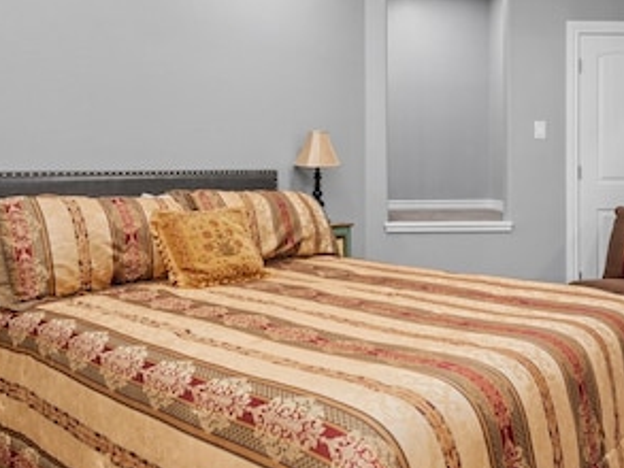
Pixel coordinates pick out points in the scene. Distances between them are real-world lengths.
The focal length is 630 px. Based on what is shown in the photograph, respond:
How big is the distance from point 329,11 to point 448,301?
2.56 metres

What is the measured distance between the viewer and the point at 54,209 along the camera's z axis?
2.44m

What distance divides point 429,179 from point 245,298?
173 inches

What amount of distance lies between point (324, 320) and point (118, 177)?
1.58m

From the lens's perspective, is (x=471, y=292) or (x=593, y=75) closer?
(x=471, y=292)

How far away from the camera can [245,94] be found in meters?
3.66

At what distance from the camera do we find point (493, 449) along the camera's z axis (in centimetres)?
133

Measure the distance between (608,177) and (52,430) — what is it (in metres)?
3.93

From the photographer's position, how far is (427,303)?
2.13m

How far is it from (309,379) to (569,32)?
388 centimetres

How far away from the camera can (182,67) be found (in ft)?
11.0

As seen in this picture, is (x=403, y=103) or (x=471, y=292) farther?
(x=403, y=103)

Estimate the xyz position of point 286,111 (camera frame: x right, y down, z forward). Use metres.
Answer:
(-0.15, -0.77, 3.87)

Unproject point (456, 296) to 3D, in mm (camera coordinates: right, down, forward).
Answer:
(519, 216, 2232)

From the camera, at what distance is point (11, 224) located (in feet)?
7.67

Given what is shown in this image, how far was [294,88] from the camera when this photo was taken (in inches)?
154

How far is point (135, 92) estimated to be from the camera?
10.4 ft

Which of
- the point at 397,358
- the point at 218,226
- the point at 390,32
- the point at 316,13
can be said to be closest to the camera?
the point at 397,358

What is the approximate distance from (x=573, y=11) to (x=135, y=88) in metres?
3.11

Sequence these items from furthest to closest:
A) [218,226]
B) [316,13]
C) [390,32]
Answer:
[390,32], [316,13], [218,226]

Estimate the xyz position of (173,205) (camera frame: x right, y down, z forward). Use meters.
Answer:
(-0.59, -0.14, 2.79)

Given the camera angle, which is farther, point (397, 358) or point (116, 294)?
point (116, 294)

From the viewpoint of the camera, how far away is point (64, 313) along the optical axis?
83.4 inches
